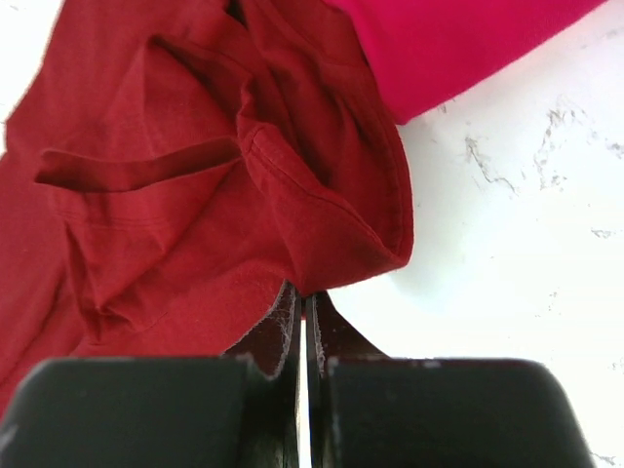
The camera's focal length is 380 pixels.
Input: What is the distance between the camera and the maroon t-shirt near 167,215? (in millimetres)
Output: 213mm
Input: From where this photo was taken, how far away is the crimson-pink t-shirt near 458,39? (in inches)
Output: 5.4in
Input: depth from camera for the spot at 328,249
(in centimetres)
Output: 14.8cm
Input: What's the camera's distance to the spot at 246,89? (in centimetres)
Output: 18.4cm
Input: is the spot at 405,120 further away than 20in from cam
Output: no
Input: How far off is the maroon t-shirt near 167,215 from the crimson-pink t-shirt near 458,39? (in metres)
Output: 0.166m
